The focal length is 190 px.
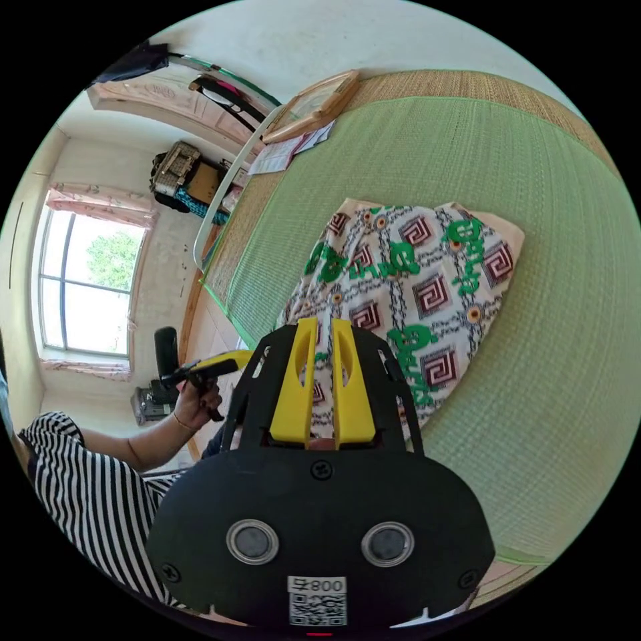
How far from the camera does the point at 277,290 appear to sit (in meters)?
0.427

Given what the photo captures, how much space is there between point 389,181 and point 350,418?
15.15 inches

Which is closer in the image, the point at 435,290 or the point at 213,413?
the point at 435,290

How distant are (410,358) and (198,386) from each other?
1.112 ft

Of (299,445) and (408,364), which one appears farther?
(408,364)

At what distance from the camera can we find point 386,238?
0.841 feet

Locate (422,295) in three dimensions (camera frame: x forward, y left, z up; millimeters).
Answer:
(228, -135, 40)

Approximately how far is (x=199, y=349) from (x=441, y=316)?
10.329ft

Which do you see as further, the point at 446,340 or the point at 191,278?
the point at 191,278

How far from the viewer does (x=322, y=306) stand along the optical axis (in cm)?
31.9

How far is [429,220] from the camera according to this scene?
212mm

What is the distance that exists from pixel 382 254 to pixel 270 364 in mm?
238

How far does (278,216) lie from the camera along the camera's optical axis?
1.558 ft

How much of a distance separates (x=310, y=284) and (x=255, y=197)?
1.800ft

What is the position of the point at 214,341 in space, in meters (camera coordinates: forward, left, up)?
(2.213, 1.426, -0.218)

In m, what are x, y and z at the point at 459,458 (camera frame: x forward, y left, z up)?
(0.165, -0.179, -0.174)

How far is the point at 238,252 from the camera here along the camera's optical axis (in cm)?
60.0

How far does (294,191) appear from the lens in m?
0.449

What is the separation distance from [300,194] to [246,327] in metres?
0.389

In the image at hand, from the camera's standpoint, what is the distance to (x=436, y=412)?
0.659ft

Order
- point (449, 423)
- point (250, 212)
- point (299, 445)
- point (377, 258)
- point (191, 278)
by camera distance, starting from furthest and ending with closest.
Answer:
point (191, 278) → point (250, 212) → point (377, 258) → point (449, 423) → point (299, 445)

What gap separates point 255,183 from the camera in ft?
2.067

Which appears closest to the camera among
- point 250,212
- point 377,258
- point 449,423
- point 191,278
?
point 449,423
